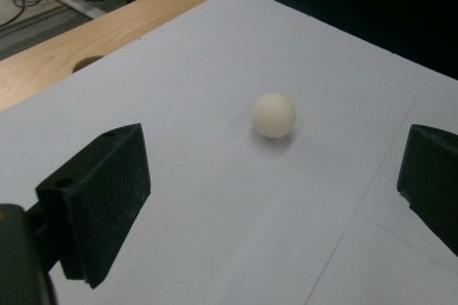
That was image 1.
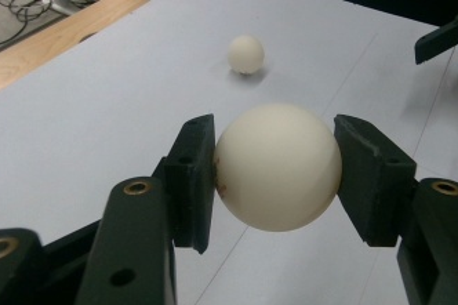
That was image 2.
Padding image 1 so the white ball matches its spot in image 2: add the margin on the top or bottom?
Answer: Bottom
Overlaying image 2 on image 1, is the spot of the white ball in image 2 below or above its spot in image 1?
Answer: Above
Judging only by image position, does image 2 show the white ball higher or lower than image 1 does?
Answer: Higher
